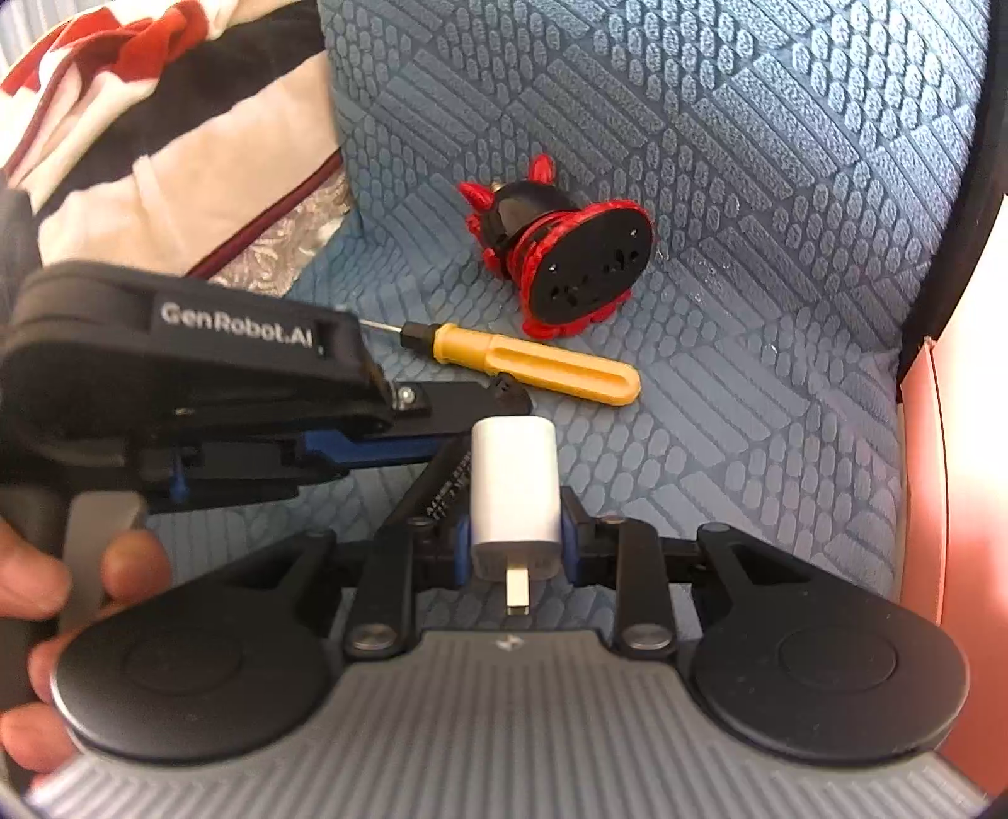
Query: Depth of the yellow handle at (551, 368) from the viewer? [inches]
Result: About 8.0 in
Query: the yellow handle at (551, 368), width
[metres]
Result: About 0.018 m
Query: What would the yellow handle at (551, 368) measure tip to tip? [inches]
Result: About 3.8 in
